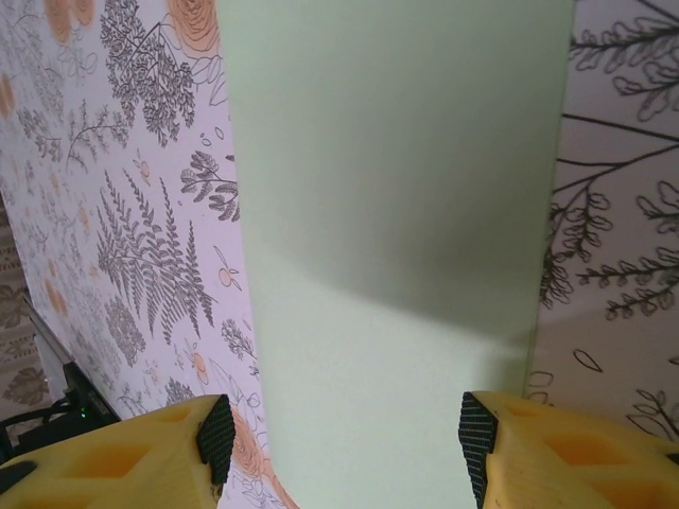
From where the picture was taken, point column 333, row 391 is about 0.140 m away.
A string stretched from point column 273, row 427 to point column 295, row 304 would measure 0.068 m.
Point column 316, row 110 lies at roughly 0.113 m from the camera.
